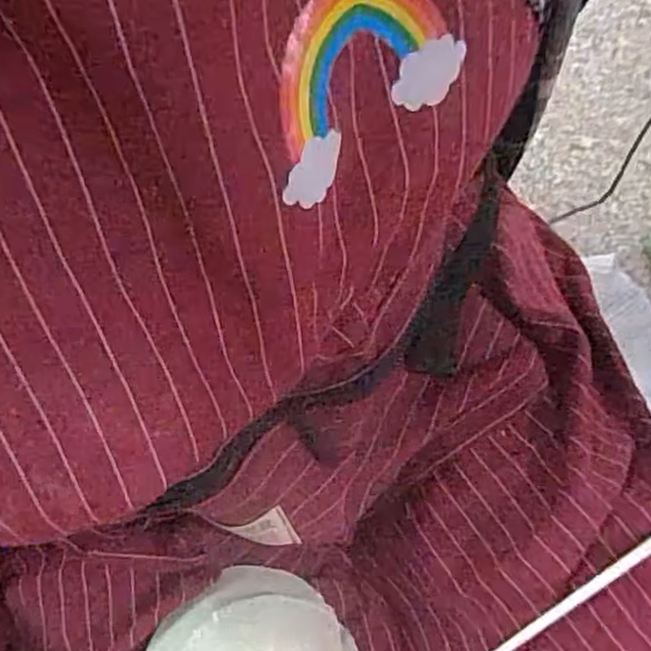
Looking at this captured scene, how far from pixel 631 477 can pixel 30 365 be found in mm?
298

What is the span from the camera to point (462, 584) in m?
0.349

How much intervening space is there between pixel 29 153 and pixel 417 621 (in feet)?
1.021

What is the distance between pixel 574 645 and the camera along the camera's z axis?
33.4cm

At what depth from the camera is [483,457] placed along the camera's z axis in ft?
1.188

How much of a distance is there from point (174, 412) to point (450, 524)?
21.6 centimetres

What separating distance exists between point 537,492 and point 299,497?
0.126 m

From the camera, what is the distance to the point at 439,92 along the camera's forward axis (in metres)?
0.203

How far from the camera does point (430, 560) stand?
0.359 metres

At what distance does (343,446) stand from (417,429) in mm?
52

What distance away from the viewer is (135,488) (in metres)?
0.193

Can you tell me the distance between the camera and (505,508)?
34.9 cm

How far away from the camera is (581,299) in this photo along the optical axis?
438 mm

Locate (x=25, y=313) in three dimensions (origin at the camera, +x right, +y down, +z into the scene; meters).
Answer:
(-0.076, -0.002, 0.169)

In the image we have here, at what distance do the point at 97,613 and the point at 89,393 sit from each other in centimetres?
18.4

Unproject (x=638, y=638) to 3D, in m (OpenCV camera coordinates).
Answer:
(0.149, 0.152, 0.324)

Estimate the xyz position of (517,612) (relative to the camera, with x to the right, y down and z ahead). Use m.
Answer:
(0.094, 0.144, 0.331)

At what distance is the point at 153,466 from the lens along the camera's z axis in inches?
7.52
